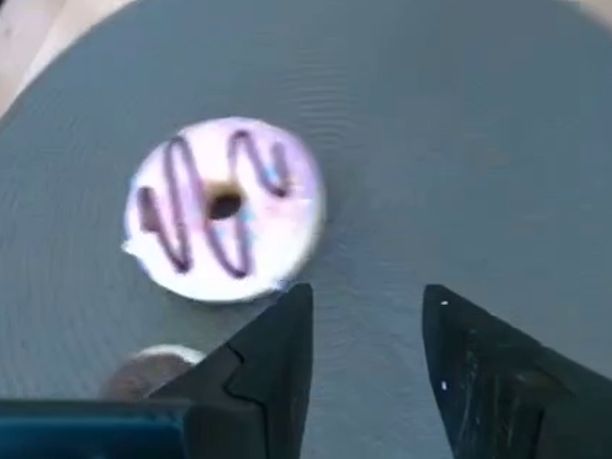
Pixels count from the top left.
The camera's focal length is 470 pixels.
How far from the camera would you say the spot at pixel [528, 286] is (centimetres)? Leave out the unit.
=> 18.9
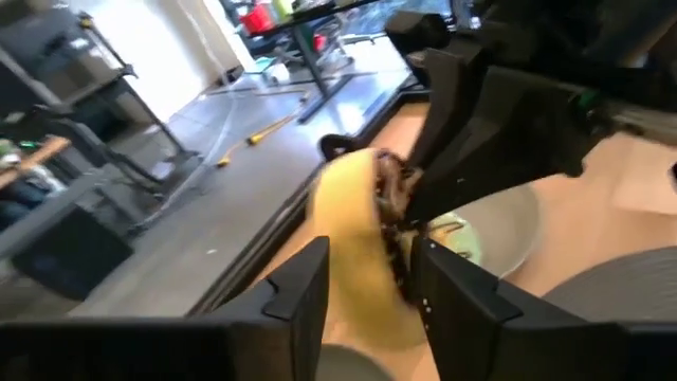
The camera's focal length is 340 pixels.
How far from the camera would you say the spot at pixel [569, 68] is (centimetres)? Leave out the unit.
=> 12.9
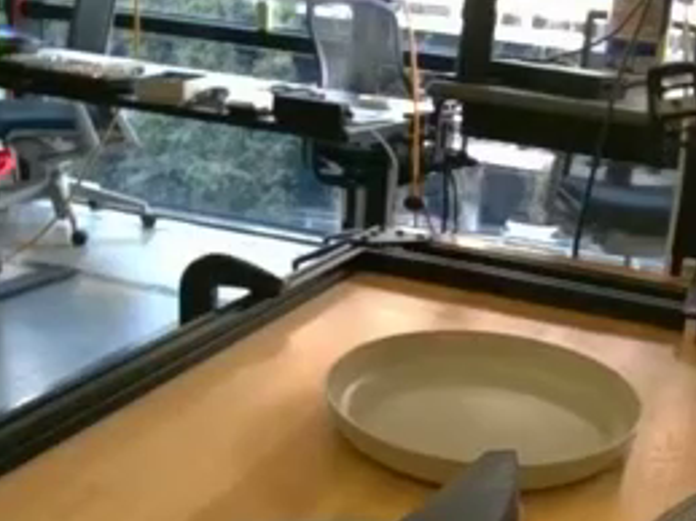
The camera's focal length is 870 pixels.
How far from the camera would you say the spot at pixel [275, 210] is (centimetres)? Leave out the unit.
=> 391.5
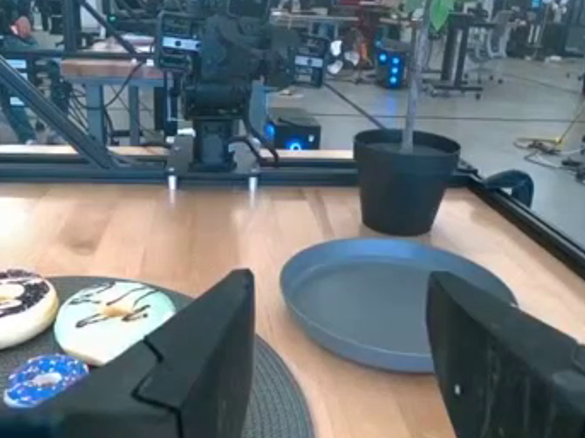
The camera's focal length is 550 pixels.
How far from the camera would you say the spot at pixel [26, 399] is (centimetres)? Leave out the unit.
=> 30.9
